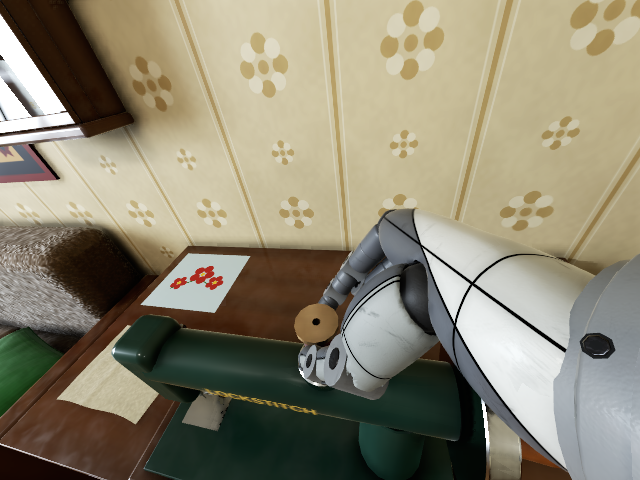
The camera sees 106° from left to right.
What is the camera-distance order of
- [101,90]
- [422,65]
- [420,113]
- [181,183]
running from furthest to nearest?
[181,183], [101,90], [420,113], [422,65]

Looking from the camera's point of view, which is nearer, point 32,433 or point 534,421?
point 534,421

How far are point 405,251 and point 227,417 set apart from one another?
0.395m

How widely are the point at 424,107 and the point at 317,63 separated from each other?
20.8 cm

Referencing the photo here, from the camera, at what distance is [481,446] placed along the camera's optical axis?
0.498 feet

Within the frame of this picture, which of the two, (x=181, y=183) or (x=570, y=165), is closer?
(x=570, y=165)

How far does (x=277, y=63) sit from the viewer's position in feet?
1.470

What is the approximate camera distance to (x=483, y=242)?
71mm

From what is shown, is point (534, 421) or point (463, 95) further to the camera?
point (463, 95)

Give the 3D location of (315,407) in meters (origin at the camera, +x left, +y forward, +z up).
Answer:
(0.004, 0.206, -0.141)

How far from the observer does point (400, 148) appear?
0.495 metres

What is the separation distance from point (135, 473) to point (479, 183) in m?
0.737

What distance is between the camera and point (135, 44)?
47.6 cm

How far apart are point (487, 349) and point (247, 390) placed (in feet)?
0.738

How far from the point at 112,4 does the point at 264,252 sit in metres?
0.586

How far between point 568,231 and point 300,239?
62.1 centimetres

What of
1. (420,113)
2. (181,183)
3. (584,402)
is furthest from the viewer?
(181,183)

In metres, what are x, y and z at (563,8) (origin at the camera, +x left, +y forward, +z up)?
(-0.338, 0.339, 0.321)

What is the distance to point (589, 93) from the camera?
38.7 cm

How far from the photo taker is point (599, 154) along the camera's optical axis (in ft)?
1.424

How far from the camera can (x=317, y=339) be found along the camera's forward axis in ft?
0.531

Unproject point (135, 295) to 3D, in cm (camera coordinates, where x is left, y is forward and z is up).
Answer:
(66.3, 87.7, -19.9)

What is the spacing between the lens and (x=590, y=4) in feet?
1.089
